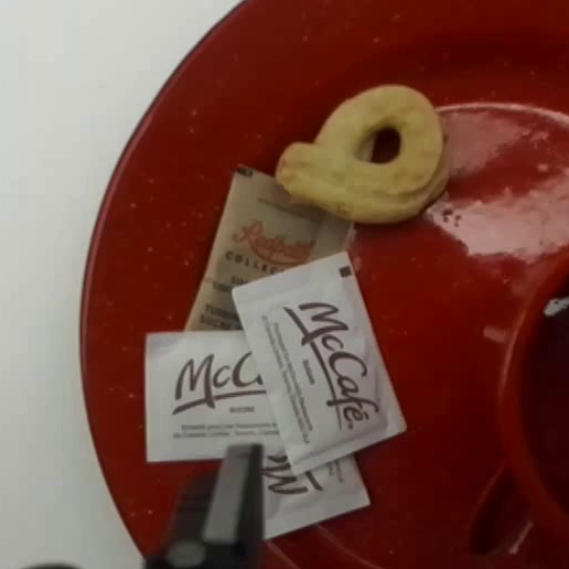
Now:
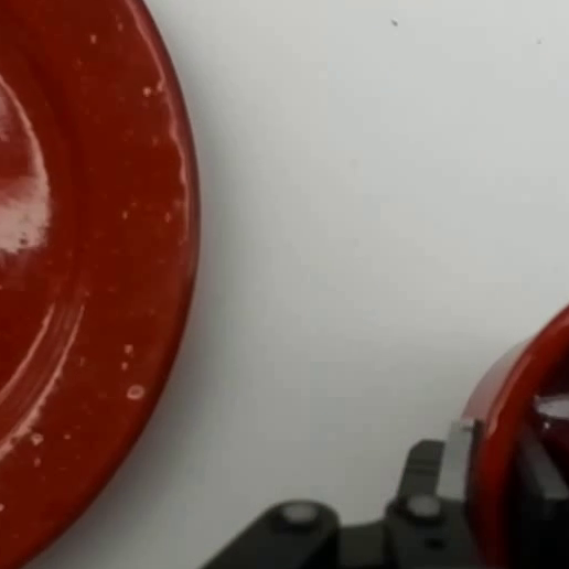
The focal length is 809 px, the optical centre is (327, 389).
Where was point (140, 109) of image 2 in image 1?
out of view
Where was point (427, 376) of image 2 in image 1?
out of view
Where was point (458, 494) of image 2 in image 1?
on the gripper
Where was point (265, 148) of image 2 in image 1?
out of view
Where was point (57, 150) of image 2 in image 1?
out of view
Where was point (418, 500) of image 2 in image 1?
on the gripper
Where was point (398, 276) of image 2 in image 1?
out of view
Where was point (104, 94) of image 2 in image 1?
out of view
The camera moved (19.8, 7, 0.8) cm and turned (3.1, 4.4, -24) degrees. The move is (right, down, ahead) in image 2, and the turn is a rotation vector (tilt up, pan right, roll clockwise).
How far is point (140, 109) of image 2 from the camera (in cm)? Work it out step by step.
Match in image 1: out of view, so can't triangulate
Depth by eye: about 24.0 cm
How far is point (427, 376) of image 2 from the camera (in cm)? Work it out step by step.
Match in image 1: out of view, so can't triangulate
Depth by eye: about 26.3 cm
